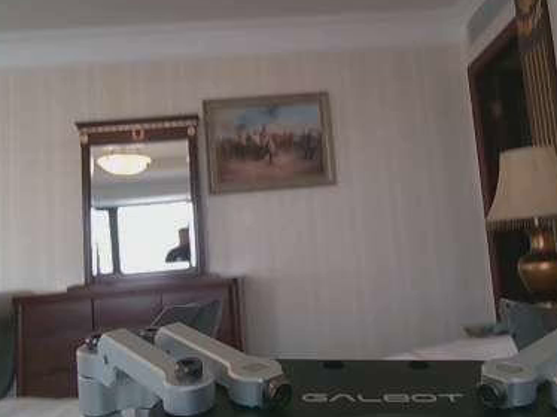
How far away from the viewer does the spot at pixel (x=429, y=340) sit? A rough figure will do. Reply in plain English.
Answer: Seen from the camera, the spot at pixel (x=429, y=340) lies at a depth of 354 cm.
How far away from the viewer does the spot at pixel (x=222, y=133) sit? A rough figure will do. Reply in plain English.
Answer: Seen from the camera, the spot at pixel (x=222, y=133) lies at a depth of 366 cm.
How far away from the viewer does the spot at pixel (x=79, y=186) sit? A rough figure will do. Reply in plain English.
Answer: Seen from the camera, the spot at pixel (x=79, y=186) lies at a depth of 364 cm.
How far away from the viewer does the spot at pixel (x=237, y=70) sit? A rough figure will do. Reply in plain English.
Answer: Seen from the camera, the spot at pixel (x=237, y=70) lies at a depth of 371 cm.
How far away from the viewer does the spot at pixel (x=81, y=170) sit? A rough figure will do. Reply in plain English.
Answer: Seen from the camera, the spot at pixel (x=81, y=170) lies at a depth of 362 cm.
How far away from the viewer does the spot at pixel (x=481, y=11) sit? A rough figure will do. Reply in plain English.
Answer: Seen from the camera, the spot at pixel (x=481, y=11) lies at a depth of 338 cm.
